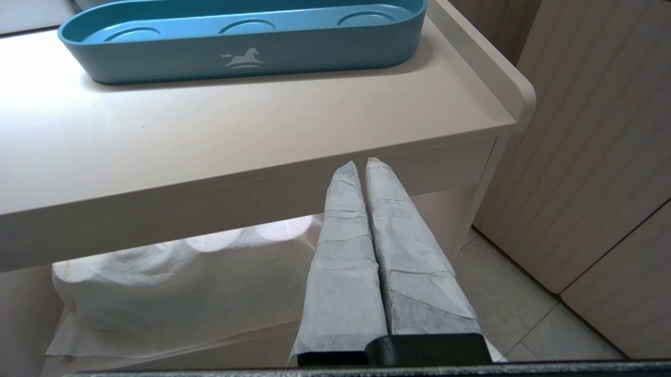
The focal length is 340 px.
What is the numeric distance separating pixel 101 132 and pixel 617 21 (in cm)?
73.9

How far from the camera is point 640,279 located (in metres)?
0.709

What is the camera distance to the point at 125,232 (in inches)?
12.32

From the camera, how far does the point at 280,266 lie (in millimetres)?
597

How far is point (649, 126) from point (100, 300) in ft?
3.191

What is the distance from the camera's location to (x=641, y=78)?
0.543 m

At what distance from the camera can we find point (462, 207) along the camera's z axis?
416mm

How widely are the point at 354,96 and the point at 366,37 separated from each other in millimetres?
60

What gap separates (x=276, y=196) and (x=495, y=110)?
0.212 m

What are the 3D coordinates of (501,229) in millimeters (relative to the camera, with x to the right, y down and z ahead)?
(486, 111, 992)

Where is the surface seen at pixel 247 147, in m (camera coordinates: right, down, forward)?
(-0.077, -0.037, 0.291)

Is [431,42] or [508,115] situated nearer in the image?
[508,115]

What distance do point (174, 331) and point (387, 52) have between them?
0.595m

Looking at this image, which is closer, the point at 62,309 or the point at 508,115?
the point at 508,115

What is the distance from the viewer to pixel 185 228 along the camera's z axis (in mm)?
329

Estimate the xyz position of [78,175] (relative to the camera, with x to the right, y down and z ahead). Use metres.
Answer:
(-0.217, -0.014, 0.282)

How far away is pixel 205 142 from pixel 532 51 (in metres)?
0.673

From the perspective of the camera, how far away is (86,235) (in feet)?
1.003

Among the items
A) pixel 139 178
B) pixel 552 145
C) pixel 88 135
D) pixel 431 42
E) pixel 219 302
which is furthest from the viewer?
pixel 552 145

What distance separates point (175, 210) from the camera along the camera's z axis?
0.303 m

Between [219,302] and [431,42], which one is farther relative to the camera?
[219,302]

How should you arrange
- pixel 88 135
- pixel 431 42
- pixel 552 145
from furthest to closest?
pixel 552 145, pixel 431 42, pixel 88 135

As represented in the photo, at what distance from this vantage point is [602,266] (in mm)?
772
